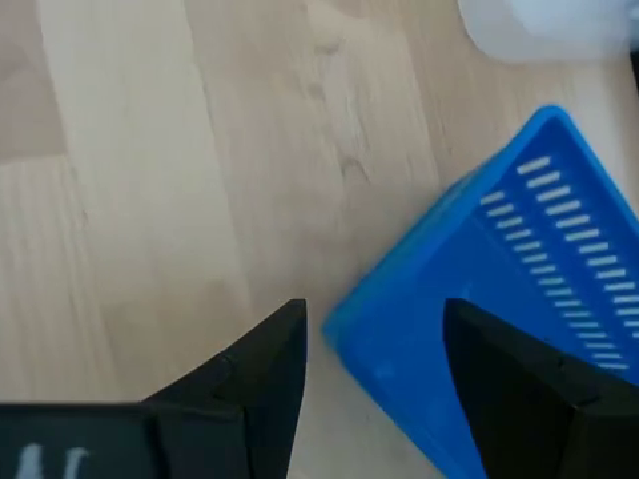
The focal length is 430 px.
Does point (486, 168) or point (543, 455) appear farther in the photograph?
point (486, 168)

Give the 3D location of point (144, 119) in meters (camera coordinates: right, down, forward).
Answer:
(-0.058, -0.040, 0.145)

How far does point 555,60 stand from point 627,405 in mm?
218

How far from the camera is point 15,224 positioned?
0.129 m

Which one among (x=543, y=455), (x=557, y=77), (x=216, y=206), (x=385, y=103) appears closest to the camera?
(x=543, y=455)

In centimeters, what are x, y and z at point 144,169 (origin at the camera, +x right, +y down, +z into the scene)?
(-5.8, -2.3, 14.4)

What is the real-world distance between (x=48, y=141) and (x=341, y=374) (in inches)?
4.93

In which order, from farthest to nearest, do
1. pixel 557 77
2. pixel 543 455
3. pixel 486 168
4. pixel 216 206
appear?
pixel 557 77 → pixel 216 206 → pixel 486 168 → pixel 543 455

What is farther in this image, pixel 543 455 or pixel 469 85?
pixel 469 85

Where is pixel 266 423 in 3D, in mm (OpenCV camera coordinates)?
(-8, 29, 68)

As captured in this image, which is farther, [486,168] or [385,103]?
[385,103]

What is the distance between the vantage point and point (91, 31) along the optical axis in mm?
142

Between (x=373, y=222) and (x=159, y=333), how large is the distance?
3.49 inches

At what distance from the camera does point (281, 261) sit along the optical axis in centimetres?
15.8

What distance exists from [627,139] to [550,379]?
0.241 metres

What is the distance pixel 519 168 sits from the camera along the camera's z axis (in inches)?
6.28

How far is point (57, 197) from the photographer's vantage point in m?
0.134

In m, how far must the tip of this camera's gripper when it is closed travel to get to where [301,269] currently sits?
0.056

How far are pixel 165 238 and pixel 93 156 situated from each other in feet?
0.111

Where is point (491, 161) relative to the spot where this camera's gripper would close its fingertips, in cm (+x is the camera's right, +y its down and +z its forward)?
(3.8, -4.3, 2.1)

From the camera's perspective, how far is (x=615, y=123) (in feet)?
0.781

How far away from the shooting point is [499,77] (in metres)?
0.208

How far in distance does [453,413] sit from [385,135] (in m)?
0.120

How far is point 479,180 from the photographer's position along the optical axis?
0.123 meters

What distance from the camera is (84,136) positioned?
5.44 inches

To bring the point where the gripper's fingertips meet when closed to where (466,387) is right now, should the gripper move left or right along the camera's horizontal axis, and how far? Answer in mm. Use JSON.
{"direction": "right", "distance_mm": 17}

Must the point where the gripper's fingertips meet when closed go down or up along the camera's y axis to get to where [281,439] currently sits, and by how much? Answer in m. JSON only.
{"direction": "down", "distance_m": 0.017}
